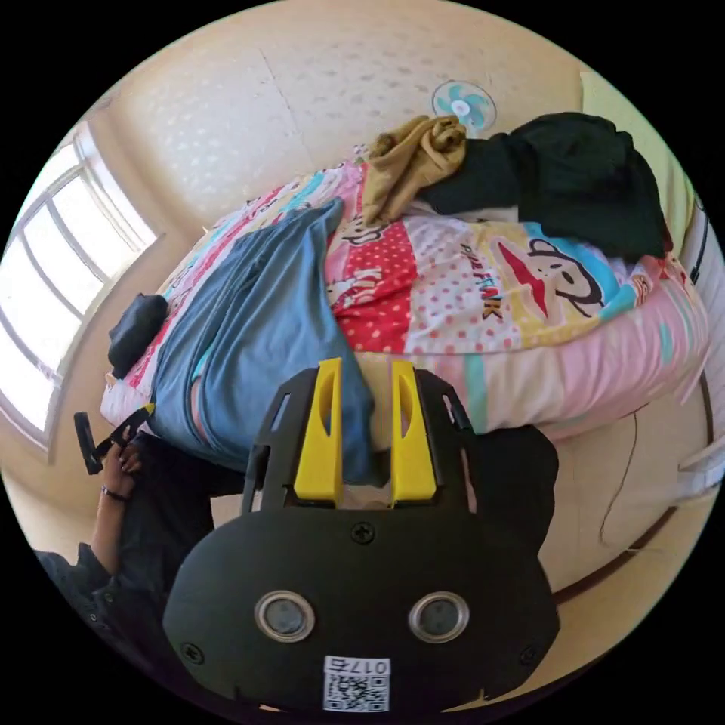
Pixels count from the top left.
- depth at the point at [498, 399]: 0.188 m
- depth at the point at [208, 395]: 0.264 m
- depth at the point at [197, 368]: 0.299 m
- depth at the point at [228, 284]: 0.405 m
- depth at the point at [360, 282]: 0.283 m
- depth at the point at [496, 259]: 0.255 m
